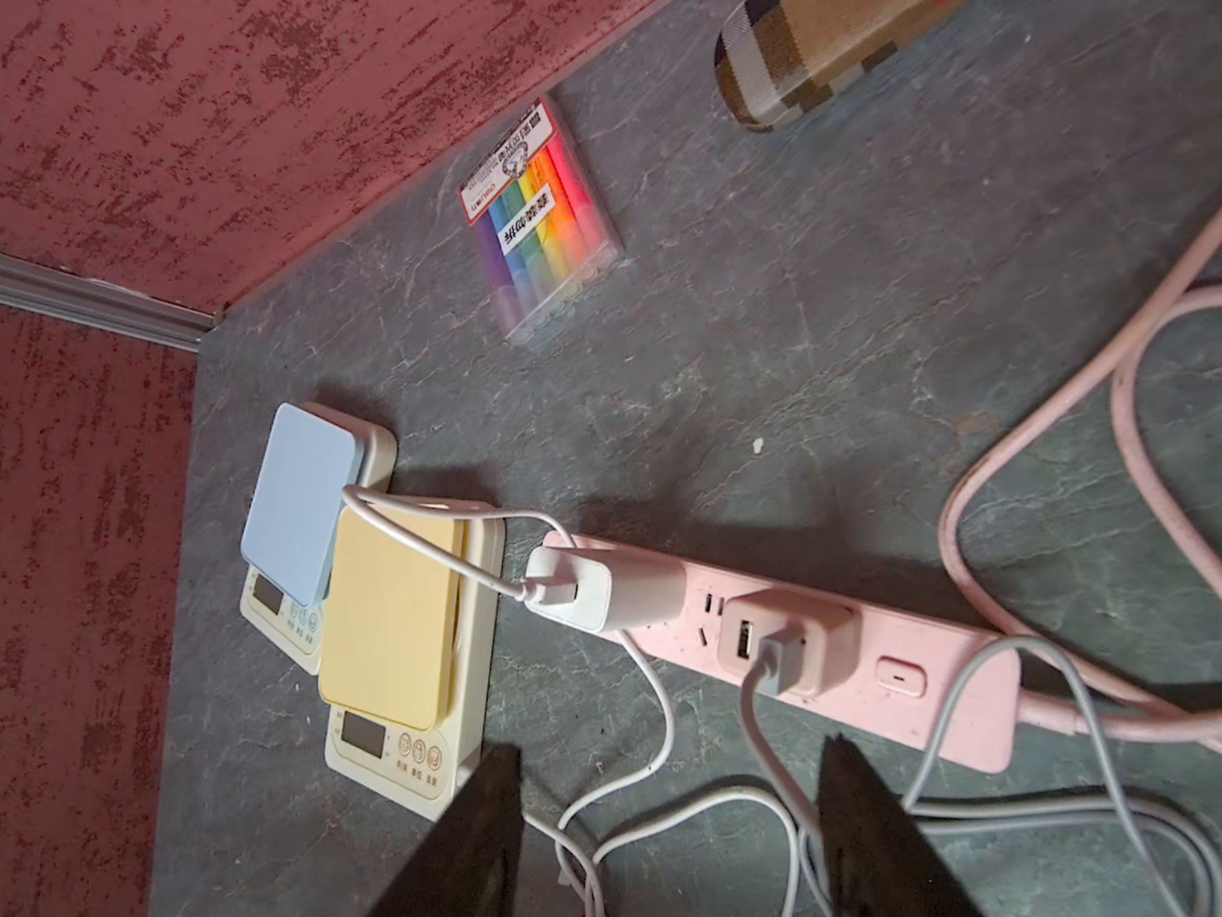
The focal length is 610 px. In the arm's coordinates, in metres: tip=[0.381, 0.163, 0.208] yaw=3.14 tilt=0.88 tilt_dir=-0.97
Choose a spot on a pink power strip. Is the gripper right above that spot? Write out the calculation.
Pink power strip: pixel (916, 652)
Spot straight below the gripper: (665, 783)
Gap right in the picture ≈ 0.001 m
Gap up in the picture ≈ 0.006 m
Picture right, in the arm's axes = (cos(yaw), sin(yaw)) = (cos(3.14), sin(3.14)) = (-1.000, 0.002)
Picture up, in the arm's axes = (-sin(yaw), cos(yaw)) = (-0.002, -1.000)
Move = gap right × picture right + gap up × picture up = 0.001 × (-1.000, 0.002) + 0.006 × (-0.002, -1.000) = (-0.001, -0.006) m
New position = tip + move = (0.381, 0.163) + (-0.001, -0.006) = (0.380, 0.157) m
Distance to move = √((-0.001)² + (-0.006)²) = 0.006 m
Lined up (within 0.02 m)? 0.006 < 0.02, so yes
